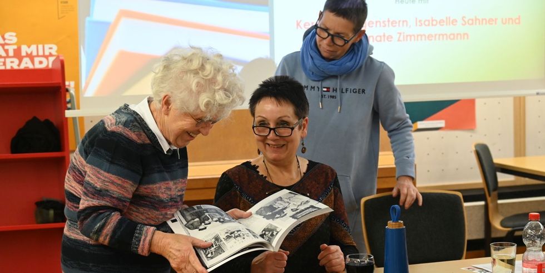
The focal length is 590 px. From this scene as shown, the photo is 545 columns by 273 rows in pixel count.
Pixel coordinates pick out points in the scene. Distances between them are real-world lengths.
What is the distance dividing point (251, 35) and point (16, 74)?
151 cm

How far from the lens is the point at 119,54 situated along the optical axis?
341 centimetres

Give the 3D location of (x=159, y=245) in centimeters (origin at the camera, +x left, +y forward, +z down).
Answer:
(27, 141, 26)

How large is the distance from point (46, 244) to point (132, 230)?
279 cm

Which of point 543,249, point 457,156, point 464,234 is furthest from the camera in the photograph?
point 457,156

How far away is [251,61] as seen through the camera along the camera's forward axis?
11.7ft

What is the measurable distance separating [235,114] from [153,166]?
2828 mm

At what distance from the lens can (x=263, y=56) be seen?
3557 mm

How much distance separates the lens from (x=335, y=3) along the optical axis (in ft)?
7.85

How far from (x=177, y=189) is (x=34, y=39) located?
3.37 meters

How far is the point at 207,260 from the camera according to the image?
1377 mm

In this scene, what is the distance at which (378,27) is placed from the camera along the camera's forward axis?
3.68 meters

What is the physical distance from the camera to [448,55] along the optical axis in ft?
12.4

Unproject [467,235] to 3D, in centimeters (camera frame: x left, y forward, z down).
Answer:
(-169, 515, 86)

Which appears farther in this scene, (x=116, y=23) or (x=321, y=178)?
(x=116, y=23)

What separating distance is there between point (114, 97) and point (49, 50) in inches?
54.1

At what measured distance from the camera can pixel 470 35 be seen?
3.79m

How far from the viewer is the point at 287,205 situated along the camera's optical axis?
1718 millimetres

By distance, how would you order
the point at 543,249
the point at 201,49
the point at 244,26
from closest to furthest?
the point at 201,49, the point at 543,249, the point at 244,26

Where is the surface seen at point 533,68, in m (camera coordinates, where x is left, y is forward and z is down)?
(-1.69, 3.85, -0.44)

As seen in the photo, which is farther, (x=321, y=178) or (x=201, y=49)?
(x=321, y=178)

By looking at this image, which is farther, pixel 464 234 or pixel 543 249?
pixel 543 249

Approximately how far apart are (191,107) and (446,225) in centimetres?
146
